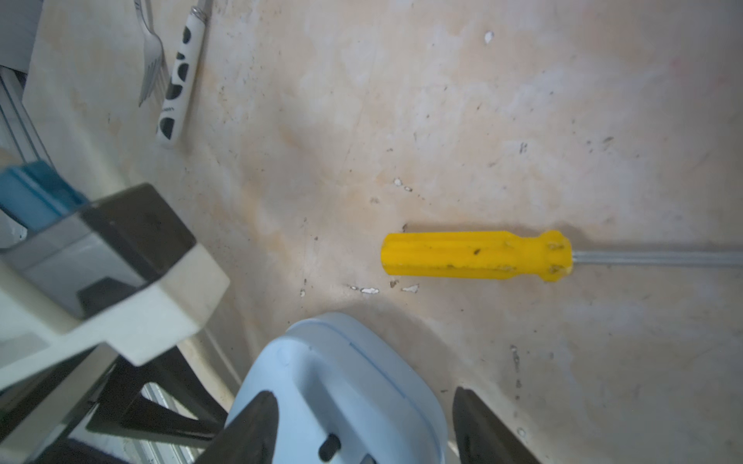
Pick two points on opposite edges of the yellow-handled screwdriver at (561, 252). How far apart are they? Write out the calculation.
Real size ~ 1.4 cm
Opposite edges: (561, 234), (561, 277)
Apparent size = 277 - 234 = 43 px
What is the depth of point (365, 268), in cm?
13.5
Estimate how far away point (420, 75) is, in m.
0.119
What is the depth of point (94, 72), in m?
0.251
